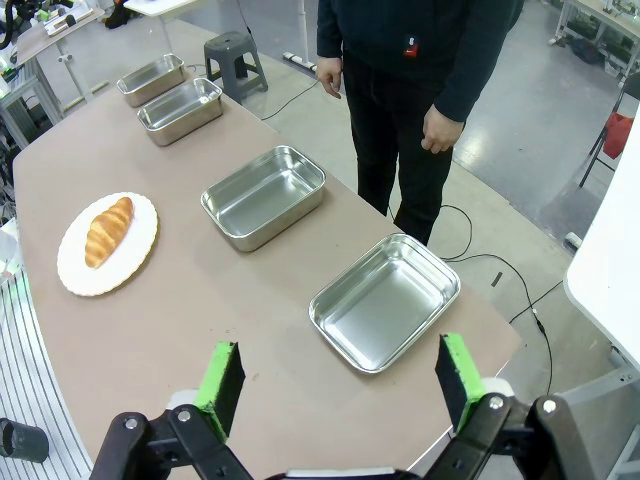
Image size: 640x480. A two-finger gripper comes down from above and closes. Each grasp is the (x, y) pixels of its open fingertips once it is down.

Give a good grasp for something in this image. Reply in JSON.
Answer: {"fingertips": [[348, 258], [377, 286]]}

